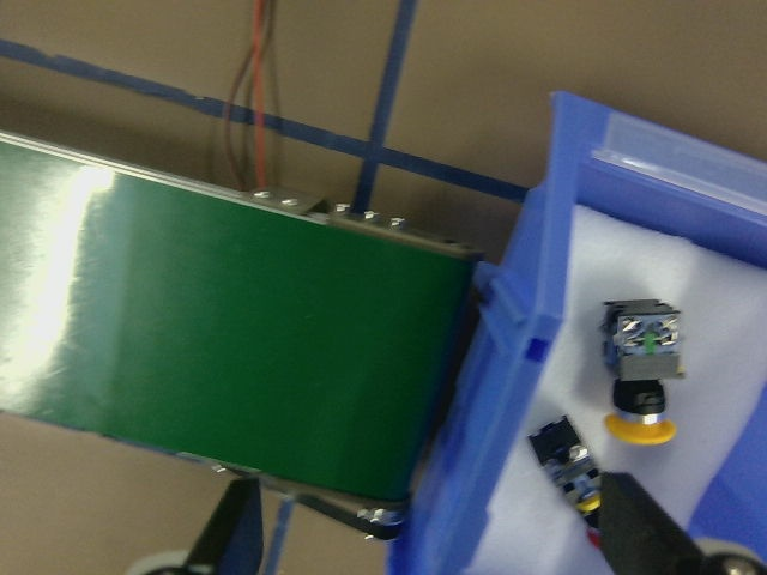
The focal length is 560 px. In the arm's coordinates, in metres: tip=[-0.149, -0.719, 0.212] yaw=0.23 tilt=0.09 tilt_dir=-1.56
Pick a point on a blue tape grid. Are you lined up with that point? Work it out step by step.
Blue tape grid: at (14, 50)
Spot straight below the gripper: (413, 346)
Error right in the picture ≈ -0.233 m
Error up in the picture ≈ 0.167 m
Picture right, in the arm's axes = (cos(yaw), sin(yaw)) = (cos(0.23), sin(0.23)) = (0.974, 0.228)
Picture up, in the arm's axes = (-sin(yaw), cos(yaw)) = (-0.228, 0.974)
Move = error right × picture right + error up × picture up = -0.233 × (0.974, 0.228) + 0.167 × (-0.228, 0.974) = (-0.265, 0.110) m
Goal = tip + move = (-0.149, -0.719) + (-0.265, 0.110) = (-0.414, -0.609) m
Distance to move = √((-0.265)² + 0.110²) = 0.287 m
Lined up (within 0.02 m)? 0.287 ≥ 0.02, so no
